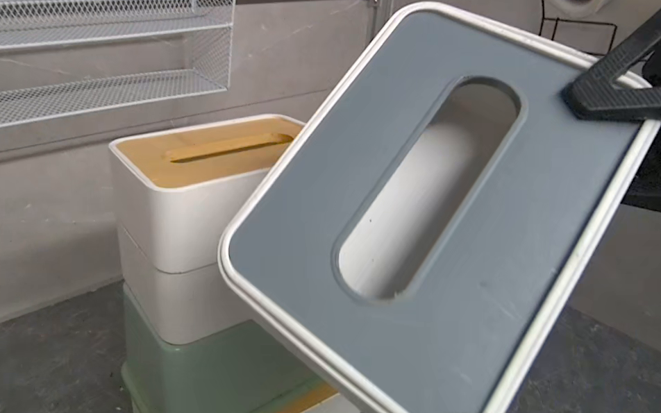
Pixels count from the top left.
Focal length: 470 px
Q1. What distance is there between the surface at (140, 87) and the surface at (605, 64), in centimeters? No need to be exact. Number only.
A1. 54

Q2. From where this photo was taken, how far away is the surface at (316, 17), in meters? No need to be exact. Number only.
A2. 0.87

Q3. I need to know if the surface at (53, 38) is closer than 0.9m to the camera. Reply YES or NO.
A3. YES.

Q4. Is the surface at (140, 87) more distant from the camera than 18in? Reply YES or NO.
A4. YES.

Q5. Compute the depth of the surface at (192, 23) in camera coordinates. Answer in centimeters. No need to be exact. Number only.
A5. 58

